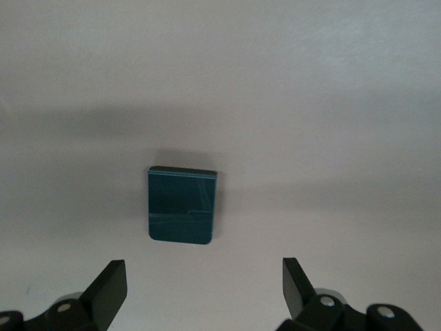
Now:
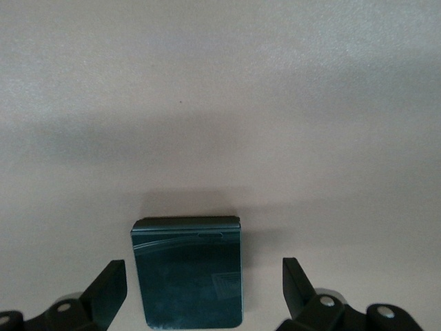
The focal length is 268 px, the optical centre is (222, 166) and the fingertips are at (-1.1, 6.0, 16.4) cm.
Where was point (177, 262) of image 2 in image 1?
[174, 195]
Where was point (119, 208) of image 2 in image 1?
[140, 158]
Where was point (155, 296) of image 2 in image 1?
[157, 217]
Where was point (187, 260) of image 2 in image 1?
[180, 194]
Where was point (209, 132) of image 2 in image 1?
[205, 116]
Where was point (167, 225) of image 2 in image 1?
[171, 171]
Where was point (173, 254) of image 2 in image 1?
[172, 190]
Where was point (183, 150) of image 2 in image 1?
[186, 125]
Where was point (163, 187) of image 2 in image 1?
[171, 147]
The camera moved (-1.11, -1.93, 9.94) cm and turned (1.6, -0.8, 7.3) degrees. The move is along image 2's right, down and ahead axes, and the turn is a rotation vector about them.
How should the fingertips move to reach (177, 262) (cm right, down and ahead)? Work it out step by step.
Match in image 1: (174, 195)
Lens distortion: small
Without the rotation = (174, 195) rotated by (-1.6, 0.8, -7.3) degrees = (182, 208)
Parallax in y = 208 - 262 = -54 px
Pixels from centre = 208 - 166 = 42 px
Depth = (focal length * move down - pixels from centre * move ahead) / parallax = (268 * (-1.93) - 42 * 9.94) / (-54) = (-517.24 - 417.48) / (-54) = -934.72 / (-54) = 17.3 cm
Right of the camera = (x - centre x) * depth / focal length = (177 - 222) * 17.3 / 268 = -2.9 cm
Down from the camera = (y - centre y) * depth / focal length = (262 - 166) * 17.3 / 268 = 6.2 cm
From the fingertips = (right, down, depth) - fingertips = (-2.9, 6.2, 17.3) - (-1.1, 6.0, 16.4) = (-1.8, 0.2, 0.9) cm
Between the fingers? maybe
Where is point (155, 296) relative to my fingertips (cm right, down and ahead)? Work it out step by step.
Match in image 1: (157, 217)
Lens distortion: small
Without the rotation = (157, 217) rotated by (-1.6, 0.8, -7.3) degrees = (168, 232)
Parallax in y = 232 - 296 = -64 px
Pixels from centre = 232 - 166 = 66 px
Depth = (focal length * move down - pixels from centre * move ahead) / parallax = (268 * (-1.93) - 66 * 9.94) / (-64) = (-517.24 - 656.04) / (-64) = -1173.28 / (-64) = 18.3 cm
Right of the camera = (x - centre x) * depth / focal length = (155 - 222) * 18.3 / 268 = -4.6 cm
Down from the camera = (y - centre y) * depth / focal length = (296 - 166) * 18.3 / 268 = 8.9 cm
From the fingertips = (right, down, depth) - fingertips = (-4.6, 8.9, 18.3) - (-1.1, 6.0, 16.4) = (-3.5, 2.9, 1.9) cm
Between the fingers? no
